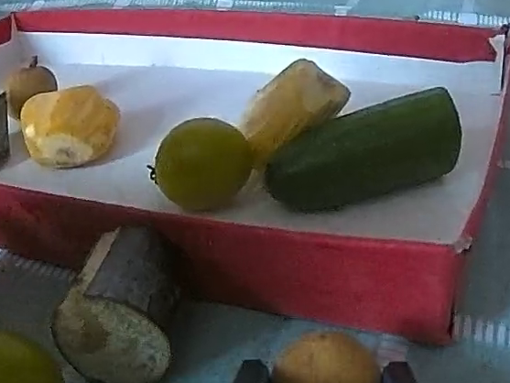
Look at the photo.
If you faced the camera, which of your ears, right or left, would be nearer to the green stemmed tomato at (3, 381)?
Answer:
right
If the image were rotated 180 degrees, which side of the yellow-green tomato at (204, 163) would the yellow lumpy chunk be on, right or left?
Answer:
right
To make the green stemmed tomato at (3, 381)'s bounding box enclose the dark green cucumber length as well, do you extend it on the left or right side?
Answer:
right
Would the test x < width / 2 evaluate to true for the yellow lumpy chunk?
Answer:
yes
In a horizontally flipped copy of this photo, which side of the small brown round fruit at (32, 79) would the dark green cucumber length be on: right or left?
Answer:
left
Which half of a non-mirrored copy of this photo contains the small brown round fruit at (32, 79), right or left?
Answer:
left
